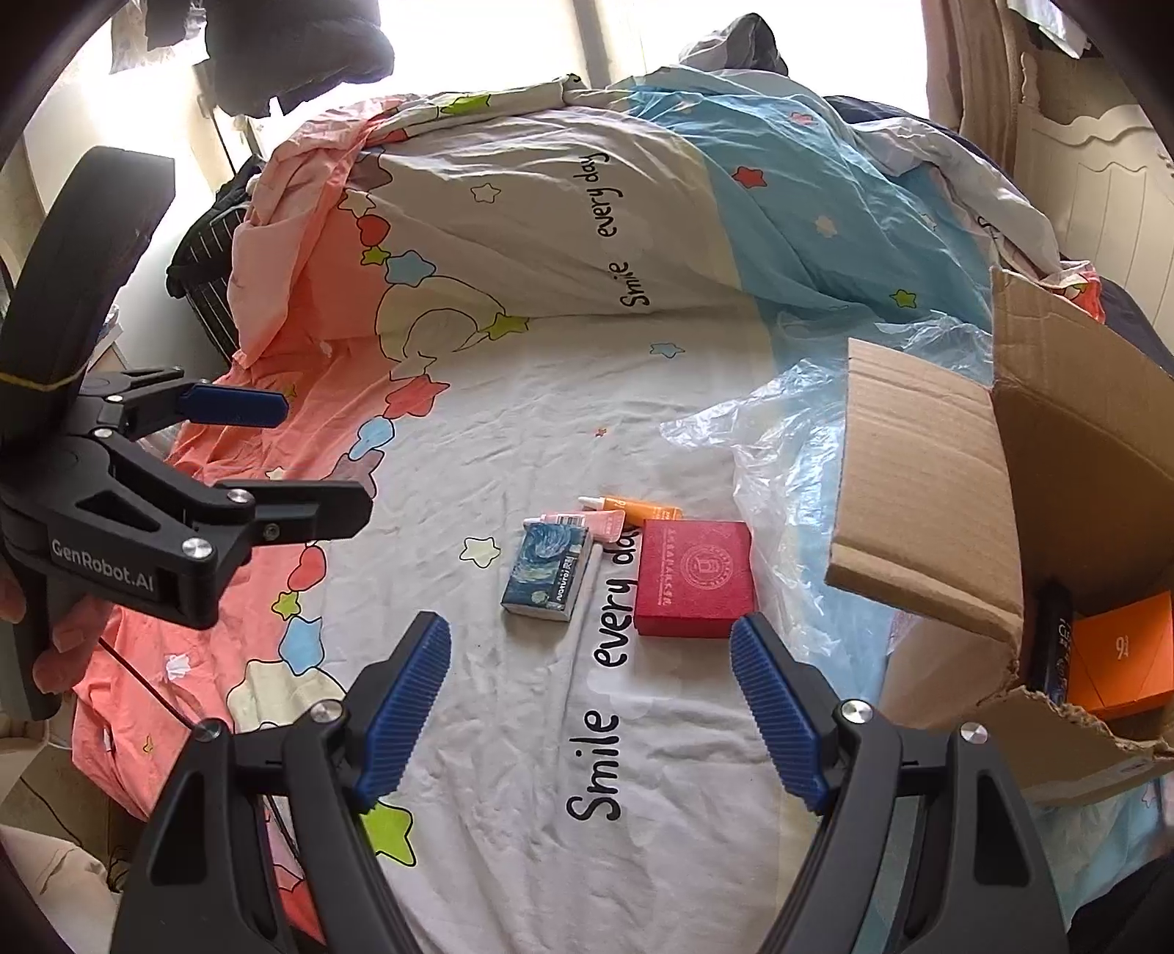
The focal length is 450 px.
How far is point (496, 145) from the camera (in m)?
0.419
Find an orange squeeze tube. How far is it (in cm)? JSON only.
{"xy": [646, 508], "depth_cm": 32.1}
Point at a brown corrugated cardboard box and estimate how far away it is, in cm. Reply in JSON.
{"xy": [976, 494], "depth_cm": 11.4}
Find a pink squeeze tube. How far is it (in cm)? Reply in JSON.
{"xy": [605, 525], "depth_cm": 31.1}
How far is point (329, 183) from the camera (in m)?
0.387
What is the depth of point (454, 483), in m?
0.377
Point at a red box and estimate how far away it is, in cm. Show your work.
Location: (695, 584)
Endpoints: (694, 637), (698, 520)
Span in pixels = √((698 − 694)² + (637 − 520)²) = 117 px
Actual span ≈ 7.2 cm
Depth = focal length × actual span ÷ span in pixels = 450 × 7.2 ÷ 117 = 27.7 cm
